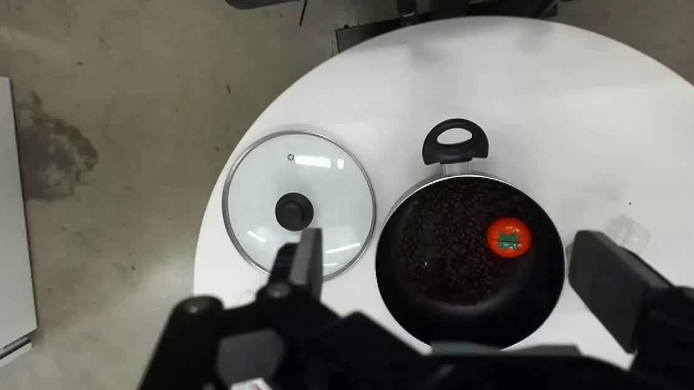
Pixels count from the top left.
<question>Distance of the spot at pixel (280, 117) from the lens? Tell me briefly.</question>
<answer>728 millimetres.</answer>
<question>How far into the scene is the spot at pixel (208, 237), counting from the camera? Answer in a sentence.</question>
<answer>I'd say 793 millimetres.</answer>
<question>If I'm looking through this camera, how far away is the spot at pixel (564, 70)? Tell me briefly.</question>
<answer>Somewhere near 631 millimetres.</answer>
